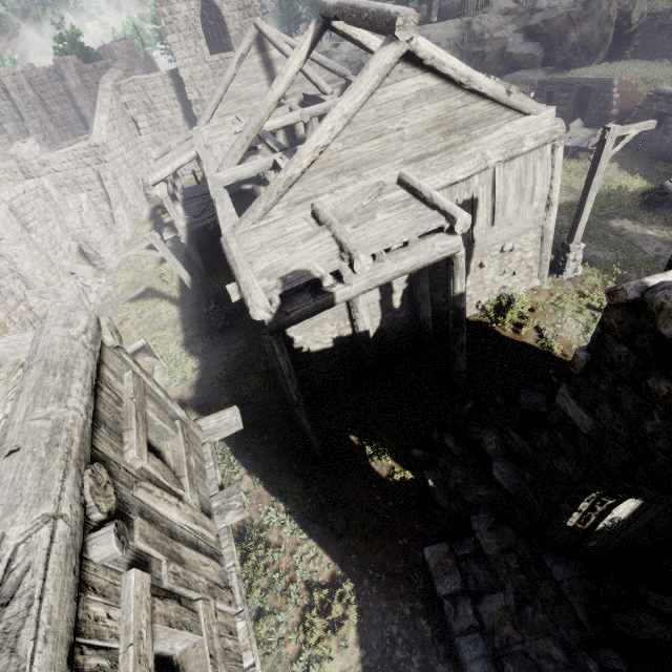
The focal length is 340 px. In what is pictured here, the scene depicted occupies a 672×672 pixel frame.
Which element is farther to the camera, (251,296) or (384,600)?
(384,600)

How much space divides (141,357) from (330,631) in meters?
13.1

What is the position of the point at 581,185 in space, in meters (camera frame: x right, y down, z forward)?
(12.04, -7.40, 16.50)

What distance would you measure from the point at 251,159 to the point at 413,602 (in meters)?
13.6

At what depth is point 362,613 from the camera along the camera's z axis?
24.3 feet

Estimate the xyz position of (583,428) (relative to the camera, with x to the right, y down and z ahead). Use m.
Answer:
(3.55, 1.33, 4.82)

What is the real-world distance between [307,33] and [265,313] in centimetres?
870

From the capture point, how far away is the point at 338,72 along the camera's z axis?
1822cm

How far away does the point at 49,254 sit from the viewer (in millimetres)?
16391

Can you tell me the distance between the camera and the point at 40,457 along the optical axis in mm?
2293

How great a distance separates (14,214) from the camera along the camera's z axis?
20.3m

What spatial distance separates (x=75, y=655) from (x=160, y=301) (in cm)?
1791

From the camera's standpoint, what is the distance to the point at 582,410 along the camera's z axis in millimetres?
4793

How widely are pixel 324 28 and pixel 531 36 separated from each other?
25.2 m

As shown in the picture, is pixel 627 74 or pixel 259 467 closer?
pixel 259 467

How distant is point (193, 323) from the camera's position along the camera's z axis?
51.9ft

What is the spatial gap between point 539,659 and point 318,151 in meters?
10.3

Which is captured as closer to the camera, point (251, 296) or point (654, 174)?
point (251, 296)

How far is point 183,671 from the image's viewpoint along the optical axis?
2.89 m

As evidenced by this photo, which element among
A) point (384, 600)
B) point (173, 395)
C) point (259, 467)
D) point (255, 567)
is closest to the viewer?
point (384, 600)

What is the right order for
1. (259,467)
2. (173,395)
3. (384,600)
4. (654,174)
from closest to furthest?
1. (384,600)
2. (259,467)
3. (173,395)
4. (654,174)

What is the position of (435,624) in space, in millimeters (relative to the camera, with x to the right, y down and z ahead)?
(2090, 6072, 7078)

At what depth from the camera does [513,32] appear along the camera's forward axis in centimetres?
2498
